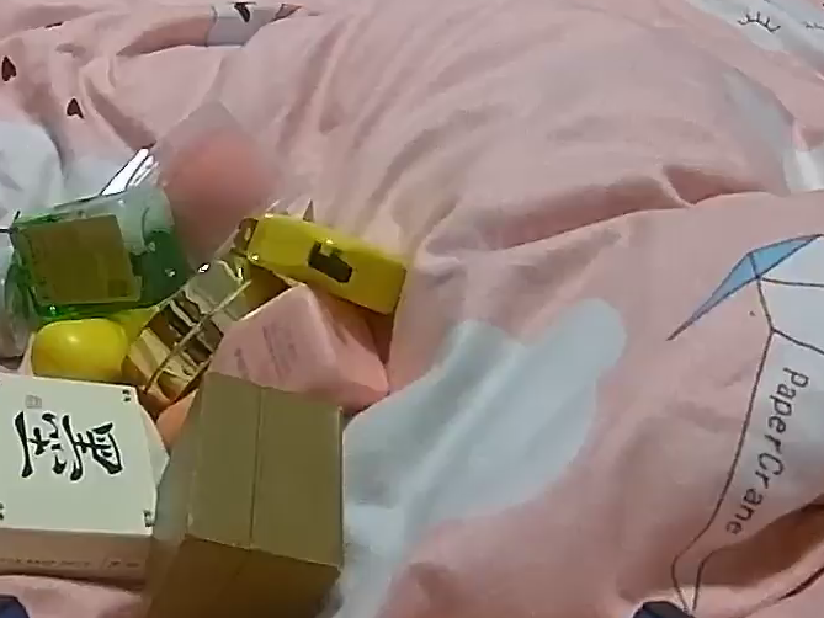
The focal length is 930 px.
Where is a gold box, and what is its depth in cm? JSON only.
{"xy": [249, 518], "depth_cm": 23.9}
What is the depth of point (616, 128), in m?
0.329
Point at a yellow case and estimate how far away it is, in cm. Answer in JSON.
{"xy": [330, 259], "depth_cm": 30.9}
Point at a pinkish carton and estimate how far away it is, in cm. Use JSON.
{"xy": [299, 346], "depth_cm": 29.4}
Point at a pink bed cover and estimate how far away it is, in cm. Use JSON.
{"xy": [595, 75], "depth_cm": 36.0}
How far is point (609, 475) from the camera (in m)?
0.217
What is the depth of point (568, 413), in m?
0.229
